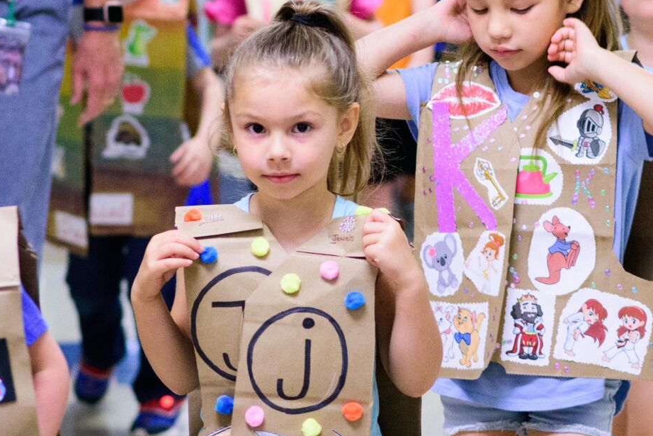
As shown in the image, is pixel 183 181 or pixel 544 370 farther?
pixel 183 181

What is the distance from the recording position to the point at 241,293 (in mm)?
4045

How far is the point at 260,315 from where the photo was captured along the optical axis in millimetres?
4000

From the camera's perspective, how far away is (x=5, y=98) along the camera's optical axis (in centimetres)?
557

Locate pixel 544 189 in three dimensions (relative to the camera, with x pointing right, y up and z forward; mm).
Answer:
(348, 45, 4654)

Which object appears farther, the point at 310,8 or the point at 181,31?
the point at 181,31

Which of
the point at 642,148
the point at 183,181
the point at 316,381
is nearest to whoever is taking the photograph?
the point at 316,381

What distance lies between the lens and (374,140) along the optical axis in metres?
4.51

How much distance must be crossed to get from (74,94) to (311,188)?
258 centimetres

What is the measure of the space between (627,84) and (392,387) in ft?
2.08

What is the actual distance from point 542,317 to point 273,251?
0.69m

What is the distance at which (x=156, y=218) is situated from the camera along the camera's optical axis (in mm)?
8417

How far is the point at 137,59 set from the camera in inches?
332

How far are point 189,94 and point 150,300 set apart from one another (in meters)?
4.60

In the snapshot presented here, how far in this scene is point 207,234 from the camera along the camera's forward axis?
4.07 metres

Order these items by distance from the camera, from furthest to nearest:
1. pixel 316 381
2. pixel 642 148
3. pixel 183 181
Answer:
pixel 183 181, pixel 642 148, pixel 316 381

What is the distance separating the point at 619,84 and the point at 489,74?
0.35 m

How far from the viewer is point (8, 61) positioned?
5.59 meters

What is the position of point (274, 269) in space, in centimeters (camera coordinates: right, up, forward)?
(-7, -7, 403)

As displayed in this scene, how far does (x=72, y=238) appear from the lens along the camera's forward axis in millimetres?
8388

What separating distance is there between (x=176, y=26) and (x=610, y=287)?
3948 mm

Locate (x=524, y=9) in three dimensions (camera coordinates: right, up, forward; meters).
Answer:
(0.31, 0.33, 4.61)

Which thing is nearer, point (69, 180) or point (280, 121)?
point (280, 121)
